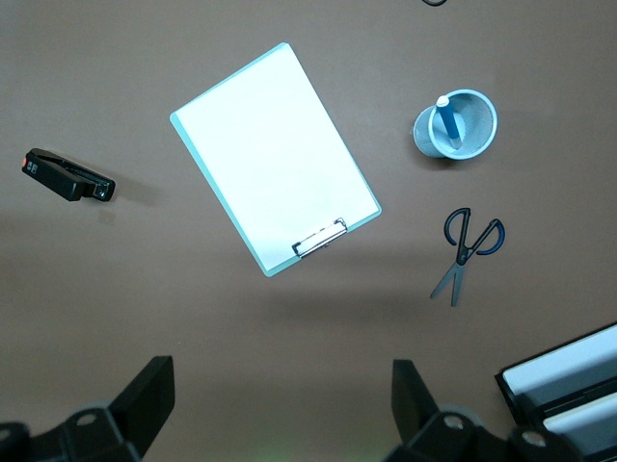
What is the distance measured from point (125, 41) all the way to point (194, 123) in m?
0.166

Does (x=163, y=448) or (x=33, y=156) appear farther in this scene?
(x=163, y=448)

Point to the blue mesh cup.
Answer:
[461,124]

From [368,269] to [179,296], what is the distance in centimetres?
32.6

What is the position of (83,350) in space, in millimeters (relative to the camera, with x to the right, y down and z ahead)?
(-408, 213, 664)

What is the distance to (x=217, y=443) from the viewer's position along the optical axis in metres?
0.677

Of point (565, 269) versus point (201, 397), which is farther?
point (201, 397)

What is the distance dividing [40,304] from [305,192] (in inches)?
20.17

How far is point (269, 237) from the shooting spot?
61.7cm

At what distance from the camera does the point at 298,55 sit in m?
0.576

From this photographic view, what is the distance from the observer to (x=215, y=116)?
59.4 centimetres

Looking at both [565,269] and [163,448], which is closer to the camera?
[565,269]

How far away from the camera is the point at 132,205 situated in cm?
62.3

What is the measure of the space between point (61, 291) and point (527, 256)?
0.796 meters

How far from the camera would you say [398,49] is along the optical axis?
56.8cm

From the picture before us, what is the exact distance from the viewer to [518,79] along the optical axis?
1.854 feet

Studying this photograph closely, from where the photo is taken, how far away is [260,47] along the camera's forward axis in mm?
577

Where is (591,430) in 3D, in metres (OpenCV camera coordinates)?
(0.384, 0.272, 0.507)
